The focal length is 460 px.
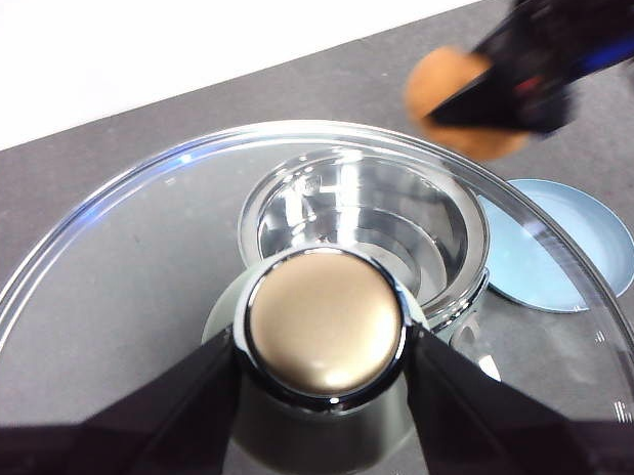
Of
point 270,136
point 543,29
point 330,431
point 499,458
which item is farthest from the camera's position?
point 543,29

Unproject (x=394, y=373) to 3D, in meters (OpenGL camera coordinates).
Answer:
(0.017, -0.030, -0.103)

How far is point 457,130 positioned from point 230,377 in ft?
0.848

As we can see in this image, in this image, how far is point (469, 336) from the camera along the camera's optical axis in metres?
0.415

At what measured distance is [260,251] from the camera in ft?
1.294

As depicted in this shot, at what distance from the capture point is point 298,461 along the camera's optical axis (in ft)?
0.362

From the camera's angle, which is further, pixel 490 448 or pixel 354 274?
pixel 354 274

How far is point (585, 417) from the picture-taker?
44.8 centimetres

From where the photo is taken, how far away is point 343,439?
4.32 inches

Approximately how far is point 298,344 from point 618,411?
461 millimetres

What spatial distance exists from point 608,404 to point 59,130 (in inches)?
33.16

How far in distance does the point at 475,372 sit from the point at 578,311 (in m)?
0.493

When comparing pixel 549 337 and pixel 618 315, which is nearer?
pixel 618 315

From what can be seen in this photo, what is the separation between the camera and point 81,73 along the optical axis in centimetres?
71.8

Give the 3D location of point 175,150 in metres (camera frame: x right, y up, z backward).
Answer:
(-0.063, 0.039, -0.210)

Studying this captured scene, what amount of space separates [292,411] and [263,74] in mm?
822

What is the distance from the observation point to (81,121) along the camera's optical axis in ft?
2.535

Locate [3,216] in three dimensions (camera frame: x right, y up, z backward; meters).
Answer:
(-0.441, 0.030, -0.663)

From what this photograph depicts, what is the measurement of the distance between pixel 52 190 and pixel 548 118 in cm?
66.4

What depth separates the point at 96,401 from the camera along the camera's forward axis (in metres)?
0.483

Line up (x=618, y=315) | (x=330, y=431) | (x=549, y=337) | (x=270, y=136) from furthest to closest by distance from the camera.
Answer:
(x=549, y=337) → (x=270, y=136) → (x=618, y=315) → (x=330, y=431)

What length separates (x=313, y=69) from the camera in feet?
2.797

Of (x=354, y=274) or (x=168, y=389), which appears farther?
(x=354, y=274)
